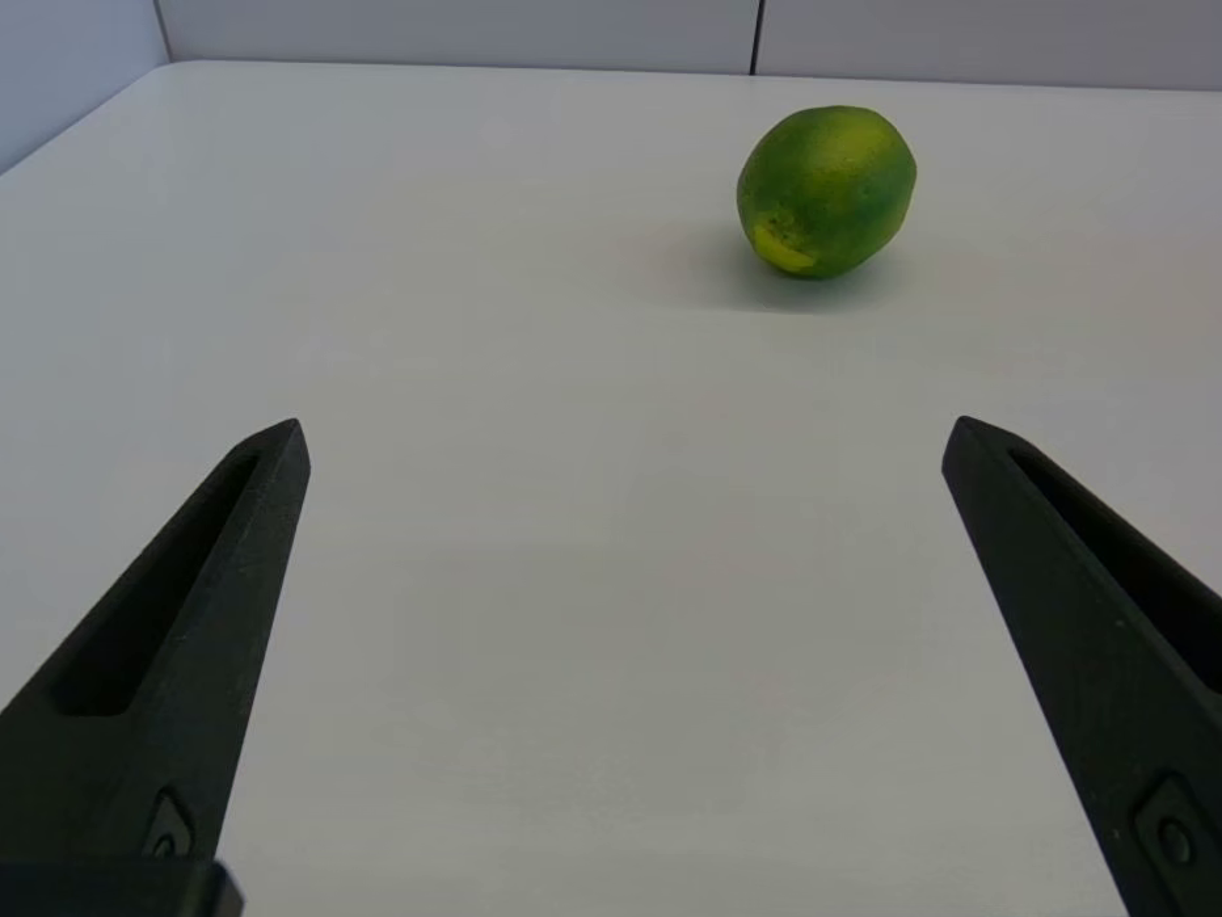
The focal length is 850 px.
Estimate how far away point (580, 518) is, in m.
0.25
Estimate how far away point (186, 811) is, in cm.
7.7
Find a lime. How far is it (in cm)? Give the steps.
Location: (825, 190)
Opposite edges: (750, 244), (900, 134)
Apparent span = sqrt((900 - 750)^2 + (244 - 134)^2) = 186 px
Physical span ≈ 6.9 cm
Depth = focal length * physical span / apparent span = 850 * 6.9 / 186 = 31.5 cm
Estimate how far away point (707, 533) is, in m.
0.24
